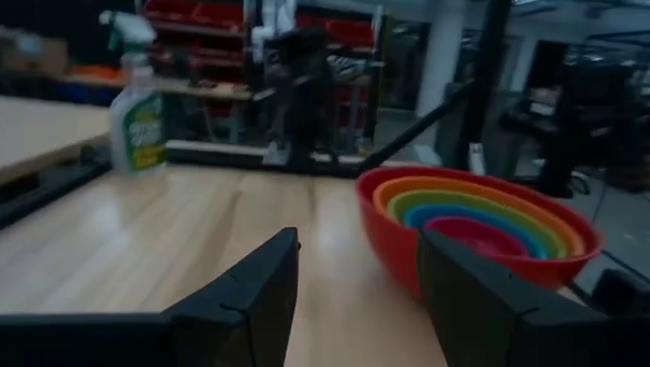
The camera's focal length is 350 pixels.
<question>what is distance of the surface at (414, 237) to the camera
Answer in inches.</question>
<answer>Approximately 12.6 in.</answer>
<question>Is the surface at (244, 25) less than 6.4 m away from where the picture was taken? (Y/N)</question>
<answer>Y.</answer>
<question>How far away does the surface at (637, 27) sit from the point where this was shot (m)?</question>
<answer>Approximately 4.412 m.</answer>
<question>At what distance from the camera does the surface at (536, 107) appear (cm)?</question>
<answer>Approximately 88.4 cm.</answer>
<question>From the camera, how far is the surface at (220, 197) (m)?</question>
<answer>Approximately 0.615 m.</answer>
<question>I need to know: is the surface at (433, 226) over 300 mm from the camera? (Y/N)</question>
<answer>Y.</answer>
